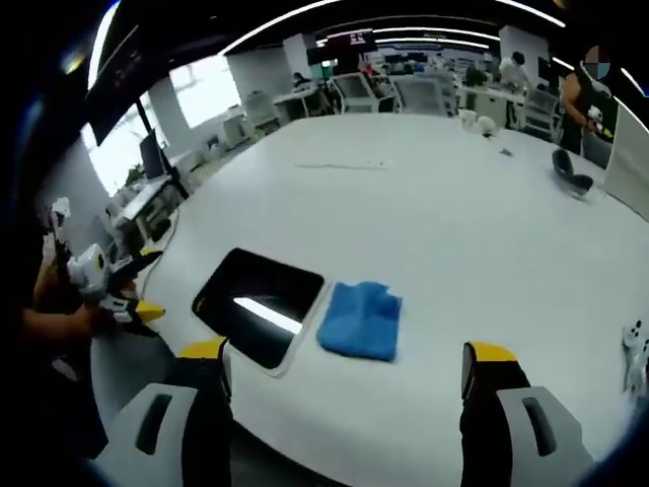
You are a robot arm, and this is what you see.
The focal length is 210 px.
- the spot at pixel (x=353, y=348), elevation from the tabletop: 2.0 centimeters
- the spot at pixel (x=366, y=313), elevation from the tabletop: 2.2 centimeters
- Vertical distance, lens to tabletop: 25.8 centimeters
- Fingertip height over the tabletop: 12.6 centimeters
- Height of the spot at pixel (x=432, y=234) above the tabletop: 0.0 centimeters
